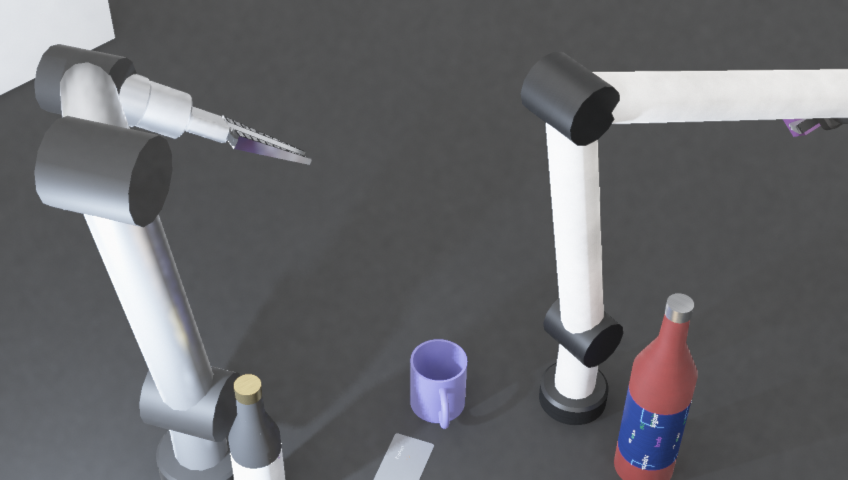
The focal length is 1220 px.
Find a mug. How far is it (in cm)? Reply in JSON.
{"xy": [434, 393], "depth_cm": 157.4}
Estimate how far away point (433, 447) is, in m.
1.586
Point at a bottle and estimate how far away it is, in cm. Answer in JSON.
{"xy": [658, 399], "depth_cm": 142.3}
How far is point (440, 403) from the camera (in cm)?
158.8
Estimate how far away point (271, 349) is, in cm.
170.5
